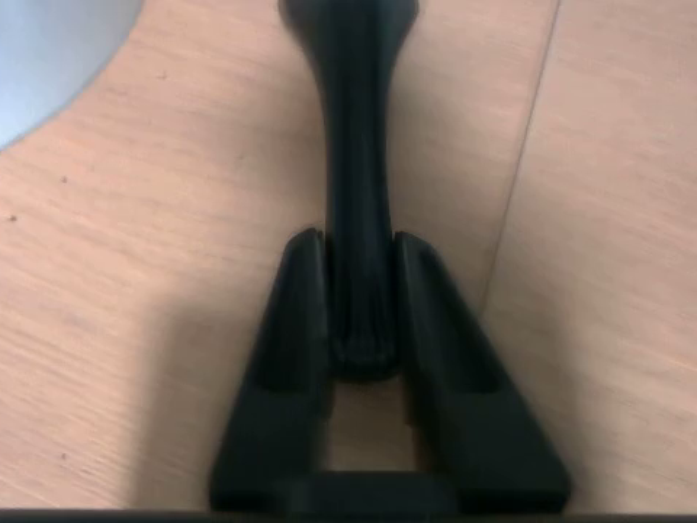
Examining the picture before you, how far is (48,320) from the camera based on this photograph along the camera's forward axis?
136 mm

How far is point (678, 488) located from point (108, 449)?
0.523 ft

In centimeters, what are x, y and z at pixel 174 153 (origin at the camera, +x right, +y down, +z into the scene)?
(-5.7, -3.6, 15.2)

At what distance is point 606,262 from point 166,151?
14.3 centimetres

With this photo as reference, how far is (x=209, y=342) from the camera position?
0.456 feet

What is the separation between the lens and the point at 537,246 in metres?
0.15

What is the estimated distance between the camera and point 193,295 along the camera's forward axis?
144 millimetres

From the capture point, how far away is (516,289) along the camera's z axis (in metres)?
0.15

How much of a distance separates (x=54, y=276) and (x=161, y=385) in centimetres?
5.0

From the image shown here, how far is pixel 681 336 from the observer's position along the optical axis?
0.15 m

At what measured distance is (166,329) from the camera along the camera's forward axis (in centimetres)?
13.9

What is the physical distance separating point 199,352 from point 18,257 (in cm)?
6.7

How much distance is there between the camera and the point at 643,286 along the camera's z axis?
148 mm

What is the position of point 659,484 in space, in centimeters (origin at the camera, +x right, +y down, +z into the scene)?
(8.8, 6.3, 13.7)

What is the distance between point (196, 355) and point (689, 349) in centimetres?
14.8

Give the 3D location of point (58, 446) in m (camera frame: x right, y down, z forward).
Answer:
(-0.079, 0.050, 0.124)

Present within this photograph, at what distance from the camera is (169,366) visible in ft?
0.44
